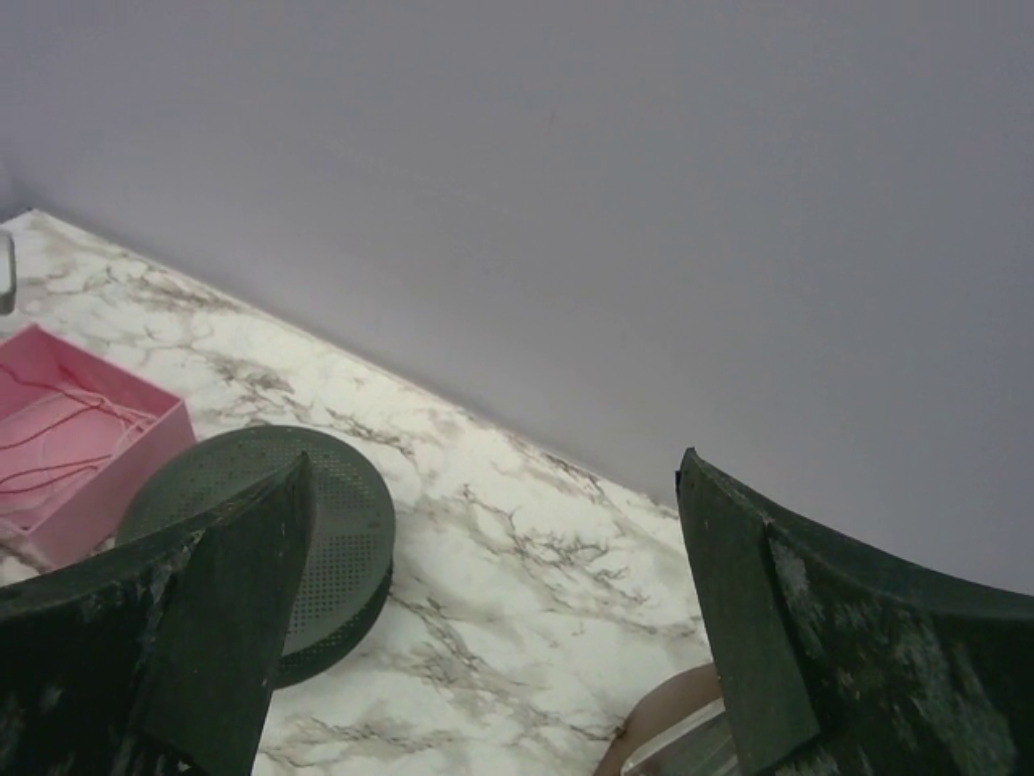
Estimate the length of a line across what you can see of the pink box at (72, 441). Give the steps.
True span ~ 16.5 cm
Edge pixels: (17, 550), (111, 366)
Span in pixels = sqrt((111 - 17)**2 + (550 - 366)**2) = 207 px
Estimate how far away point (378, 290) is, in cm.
63.5
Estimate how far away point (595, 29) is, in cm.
40.4
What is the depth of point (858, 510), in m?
0.555
